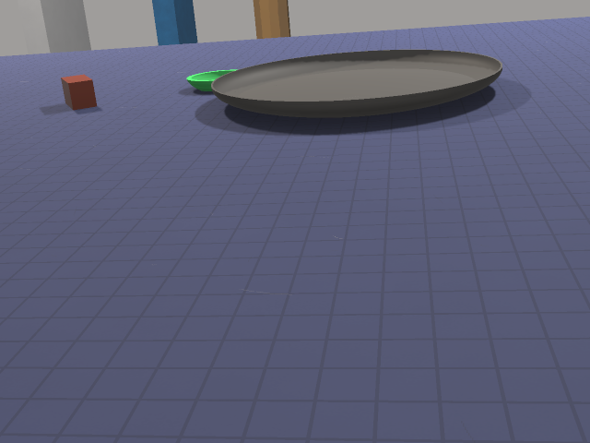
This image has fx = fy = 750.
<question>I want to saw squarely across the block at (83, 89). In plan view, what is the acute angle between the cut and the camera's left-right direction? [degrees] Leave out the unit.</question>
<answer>23</answer>
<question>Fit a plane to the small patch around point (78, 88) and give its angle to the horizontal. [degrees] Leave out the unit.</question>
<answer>90</answer>
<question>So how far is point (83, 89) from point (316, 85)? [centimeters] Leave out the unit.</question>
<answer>18.1</answer>
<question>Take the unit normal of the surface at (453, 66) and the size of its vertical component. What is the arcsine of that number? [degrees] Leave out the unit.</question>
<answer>65</answer>
